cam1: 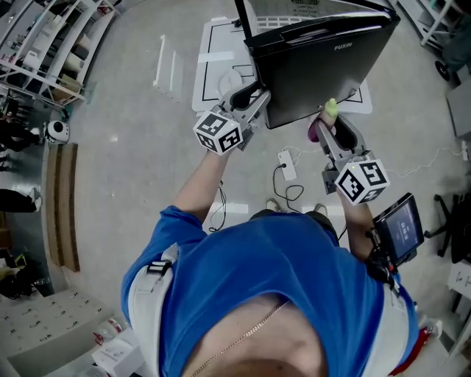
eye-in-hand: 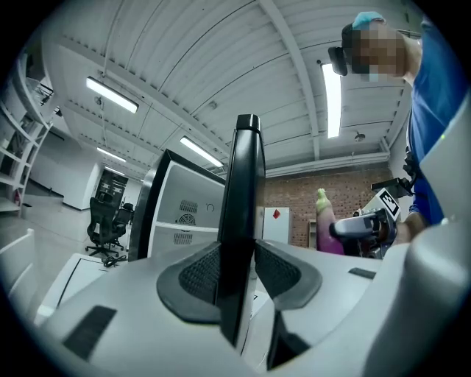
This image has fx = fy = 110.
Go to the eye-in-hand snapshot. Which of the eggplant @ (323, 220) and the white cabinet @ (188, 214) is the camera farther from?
The white cabinet.

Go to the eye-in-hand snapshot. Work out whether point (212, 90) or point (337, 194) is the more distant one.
Point (337, 194).

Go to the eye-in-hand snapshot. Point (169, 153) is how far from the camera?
0.8 feet.

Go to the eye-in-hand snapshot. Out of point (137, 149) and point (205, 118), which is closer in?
Point (205, 118).

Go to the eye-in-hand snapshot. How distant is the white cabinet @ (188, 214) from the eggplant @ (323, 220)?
1.6 feet.

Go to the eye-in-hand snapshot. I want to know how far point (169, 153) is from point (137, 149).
14.3 feet.

